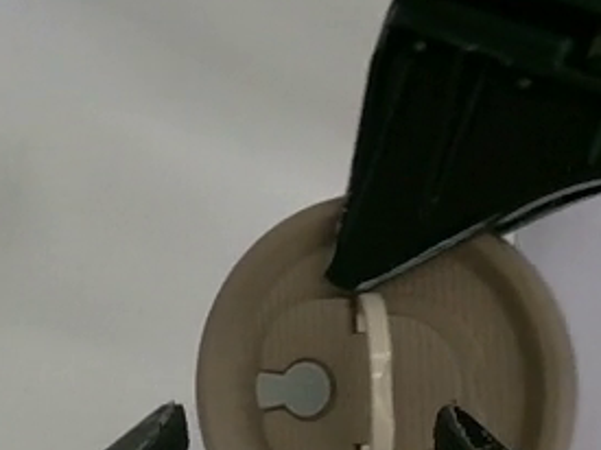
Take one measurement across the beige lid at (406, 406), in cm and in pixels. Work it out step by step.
True size ≈ 11.2 cm
Edge pixels: (199, 360), (568, 443)
Size in the image = √((568 - 199)² + (443 - 360)²) = 378 px
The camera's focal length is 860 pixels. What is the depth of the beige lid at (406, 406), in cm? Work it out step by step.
Depth = focal length × true size / size in the image = 860 × 11.2 / 378 = 25.5 cm
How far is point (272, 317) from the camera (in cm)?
26.4
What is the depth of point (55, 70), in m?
0.544
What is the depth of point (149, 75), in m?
0.591
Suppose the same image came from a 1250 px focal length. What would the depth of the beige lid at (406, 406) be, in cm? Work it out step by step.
Depth = focal length × true size / size in the image = 1250 × 11.2 / 378 = 37.0 cm
